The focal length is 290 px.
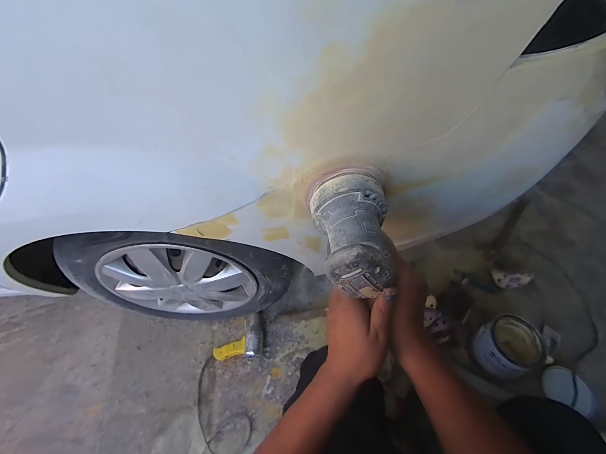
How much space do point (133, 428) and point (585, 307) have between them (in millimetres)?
1486

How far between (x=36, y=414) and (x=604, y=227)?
2.241m

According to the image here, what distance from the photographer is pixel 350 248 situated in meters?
0.325

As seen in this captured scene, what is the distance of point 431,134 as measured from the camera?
40.0 centimetres

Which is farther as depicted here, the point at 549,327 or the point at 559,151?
the point at 549,327

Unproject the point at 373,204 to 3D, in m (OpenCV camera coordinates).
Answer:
(0.100, -0.031, 0.402)

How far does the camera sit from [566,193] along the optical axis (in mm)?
1351

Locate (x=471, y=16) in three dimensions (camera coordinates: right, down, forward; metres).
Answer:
(0.172, -0.215, 0.292)

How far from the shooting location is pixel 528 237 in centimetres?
115.7

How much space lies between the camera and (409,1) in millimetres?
275

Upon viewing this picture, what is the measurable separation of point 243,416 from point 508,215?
1244 mm

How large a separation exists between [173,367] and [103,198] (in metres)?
0.697

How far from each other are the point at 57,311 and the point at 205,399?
679 mm

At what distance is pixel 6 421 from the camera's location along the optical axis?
88.1 centimetres

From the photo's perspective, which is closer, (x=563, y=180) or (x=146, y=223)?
(x=146, y=223)

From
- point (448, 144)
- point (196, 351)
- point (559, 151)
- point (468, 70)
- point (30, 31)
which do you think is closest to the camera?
point (30, 31)

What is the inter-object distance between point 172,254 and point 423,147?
55.5 cm

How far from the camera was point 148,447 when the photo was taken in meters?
0.775

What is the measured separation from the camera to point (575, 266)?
42.49 inches

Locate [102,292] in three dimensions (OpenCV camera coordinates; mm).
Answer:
(-533, 174, 759)

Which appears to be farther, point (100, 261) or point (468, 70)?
point (100, 261)

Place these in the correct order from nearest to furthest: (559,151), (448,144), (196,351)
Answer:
1. (448,144)
2. (559,151)
3. (196,351)

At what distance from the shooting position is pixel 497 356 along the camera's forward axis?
2.603ft
